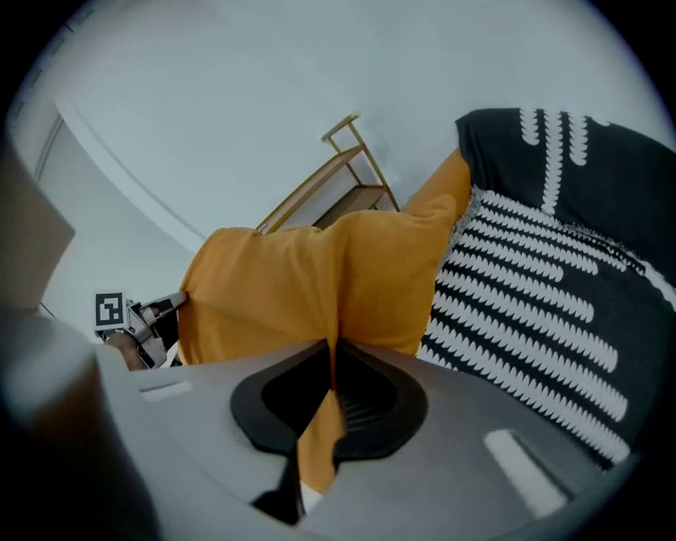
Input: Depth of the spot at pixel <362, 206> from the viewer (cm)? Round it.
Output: Looks like 74 cm.
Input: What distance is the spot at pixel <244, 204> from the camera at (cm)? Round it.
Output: About 72 cm.
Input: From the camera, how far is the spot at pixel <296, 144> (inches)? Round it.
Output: The camera is 27 in from the spot at pixel <296, 144>.
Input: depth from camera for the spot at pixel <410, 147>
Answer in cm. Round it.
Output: 59 cm.
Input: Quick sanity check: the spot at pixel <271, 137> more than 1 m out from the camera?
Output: No.
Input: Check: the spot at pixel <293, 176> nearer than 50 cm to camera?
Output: No.
